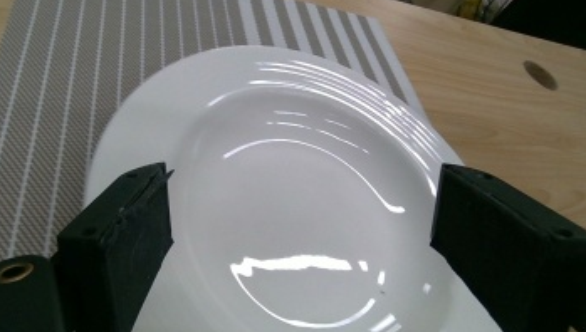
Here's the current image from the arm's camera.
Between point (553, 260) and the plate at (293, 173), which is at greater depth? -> plate at (293, 173)
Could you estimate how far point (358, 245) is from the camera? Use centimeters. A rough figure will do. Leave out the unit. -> 21
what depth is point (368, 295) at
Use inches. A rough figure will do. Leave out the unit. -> 7
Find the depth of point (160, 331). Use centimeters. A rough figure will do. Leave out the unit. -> 12
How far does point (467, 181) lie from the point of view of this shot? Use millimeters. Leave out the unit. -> 84
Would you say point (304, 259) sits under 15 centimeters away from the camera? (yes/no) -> no
